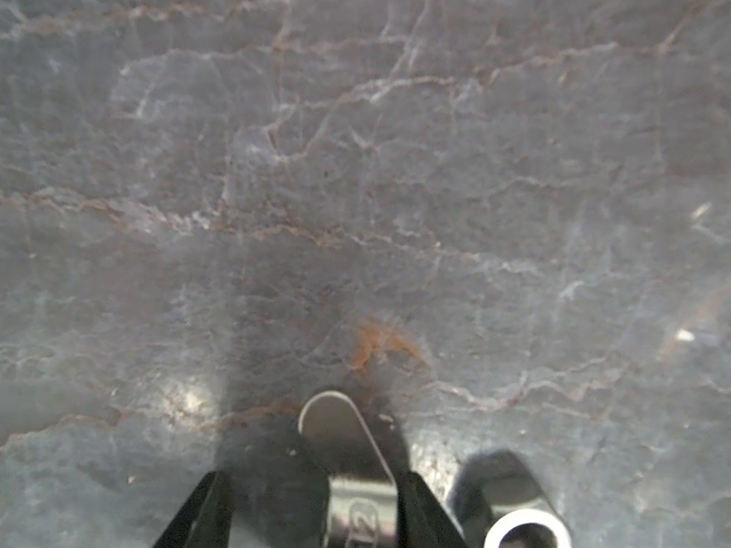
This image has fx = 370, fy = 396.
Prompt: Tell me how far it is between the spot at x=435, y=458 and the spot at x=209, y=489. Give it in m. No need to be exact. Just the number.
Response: 0.06

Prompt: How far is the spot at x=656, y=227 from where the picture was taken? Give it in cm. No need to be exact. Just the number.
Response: 10

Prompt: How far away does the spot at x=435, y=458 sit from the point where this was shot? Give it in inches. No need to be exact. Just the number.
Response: 4

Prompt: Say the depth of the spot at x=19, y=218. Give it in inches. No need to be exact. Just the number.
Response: 3

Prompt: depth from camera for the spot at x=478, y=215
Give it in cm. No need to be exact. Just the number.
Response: 9

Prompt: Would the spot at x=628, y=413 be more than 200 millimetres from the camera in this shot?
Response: No

